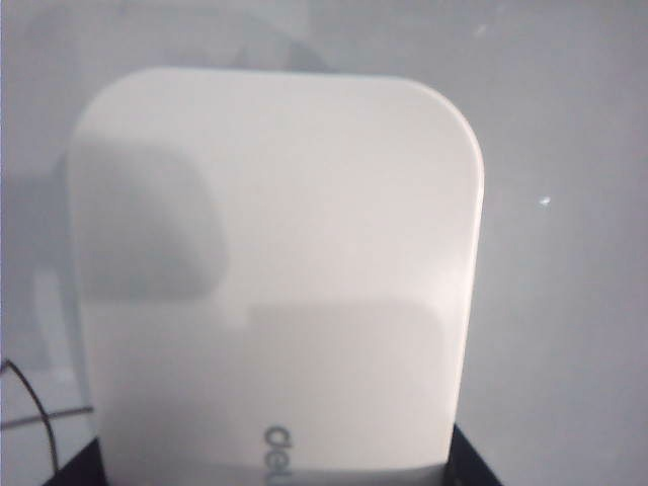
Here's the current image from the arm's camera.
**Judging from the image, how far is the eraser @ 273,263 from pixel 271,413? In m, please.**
0.024 m

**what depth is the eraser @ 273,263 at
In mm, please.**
68 mm

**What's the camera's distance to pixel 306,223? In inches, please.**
2.6 in

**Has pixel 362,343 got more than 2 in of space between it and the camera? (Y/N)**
Y

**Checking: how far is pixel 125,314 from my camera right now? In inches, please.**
2.7 in

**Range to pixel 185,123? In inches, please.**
2.5 in

